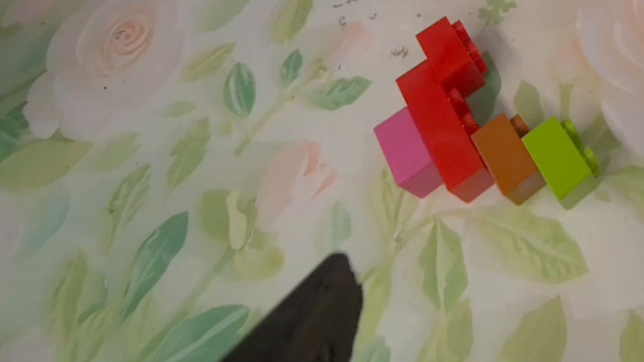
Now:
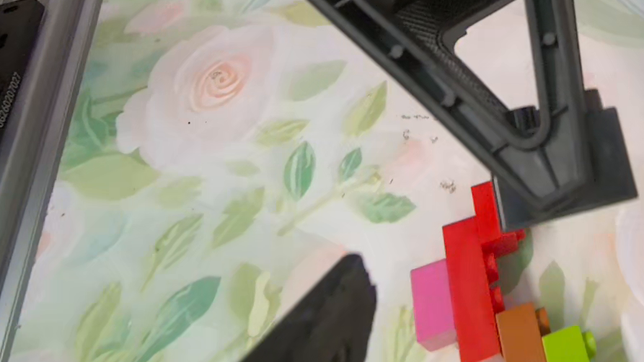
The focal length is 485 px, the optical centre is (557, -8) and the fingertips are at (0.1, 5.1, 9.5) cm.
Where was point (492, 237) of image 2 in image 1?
[449, 71]
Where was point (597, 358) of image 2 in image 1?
[583, 141]
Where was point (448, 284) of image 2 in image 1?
[415, 126]
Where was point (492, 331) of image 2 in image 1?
[470, 150]
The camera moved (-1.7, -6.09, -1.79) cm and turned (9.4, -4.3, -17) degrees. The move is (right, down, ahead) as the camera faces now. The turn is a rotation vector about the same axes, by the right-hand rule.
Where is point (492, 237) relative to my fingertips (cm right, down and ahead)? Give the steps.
Same point in image 1: (449, 71)
Lens distortion: small, but non-square pixels can throw off triangulation
Depth ≈ 26.4 cm
Right of the camera ≈ -3.6 cm
Down from the camera ≈ 12.4 cm
Offset = (right, down, depth) − fingertips = (-3.6, 12.4, 26.4) − (0.1, 5.1, 9.5) = (-3.7, 7.3, 16.9) cm
Between the fingers? no
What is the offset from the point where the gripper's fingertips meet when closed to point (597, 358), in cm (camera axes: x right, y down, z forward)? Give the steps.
Same point in image 1: (583, 141)
Lens distortion: small, but non-square pixels can throw off triangulation
Depth ≈ 25.6 cm
Right of the camera ≈ 2.1 cm
Down from the camera ≈ 18.0 cm
Offset = (right, down, depth) − fingertips = (2.1, 18.0, 25.6) − (0.1, 5.1, 9.5) = (2.0, 12.9, 16.1) cm
Between the fingers? no
